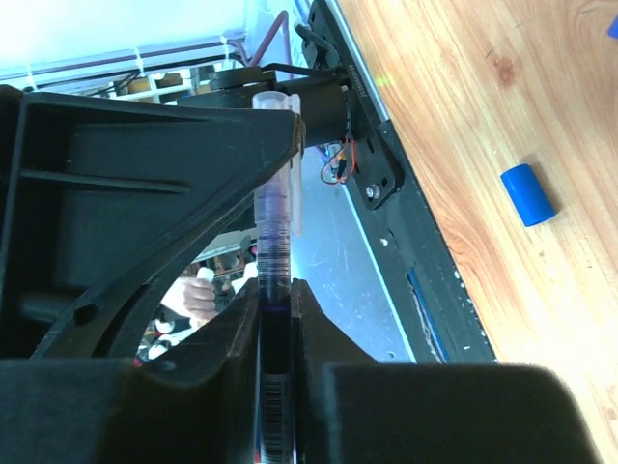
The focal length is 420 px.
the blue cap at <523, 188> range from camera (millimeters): 214
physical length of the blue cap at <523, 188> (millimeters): 31
